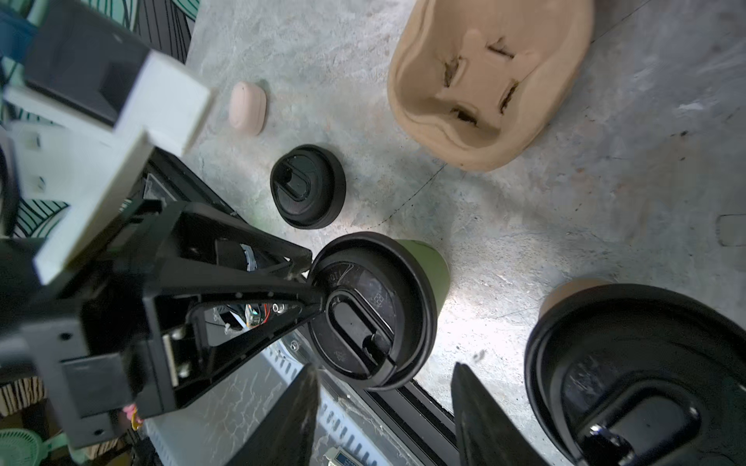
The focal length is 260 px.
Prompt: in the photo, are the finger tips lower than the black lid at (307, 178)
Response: yes

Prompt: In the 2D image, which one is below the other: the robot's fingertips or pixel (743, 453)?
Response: pixel (743, 453)

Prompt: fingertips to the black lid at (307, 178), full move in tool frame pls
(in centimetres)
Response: left: 7.7 cm, then up: 0.8 cm, then forward: 20.9 cm

